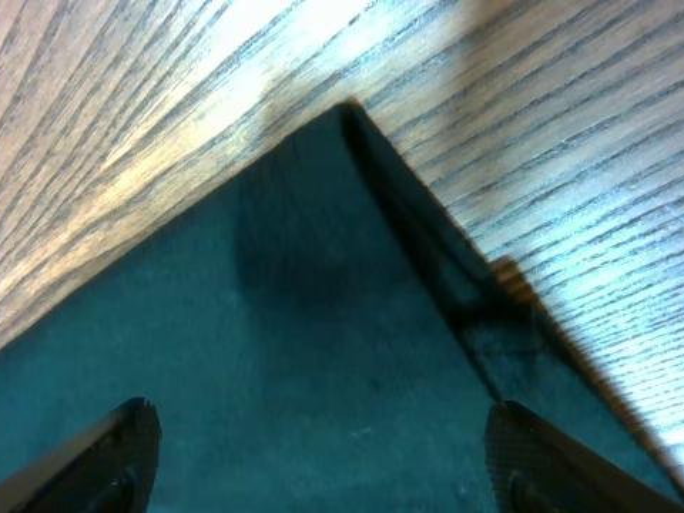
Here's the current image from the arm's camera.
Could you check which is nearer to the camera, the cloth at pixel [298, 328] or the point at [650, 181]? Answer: the point at [650, 181]
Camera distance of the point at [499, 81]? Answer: about 101 millimetres
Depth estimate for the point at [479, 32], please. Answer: about 96 millimetres
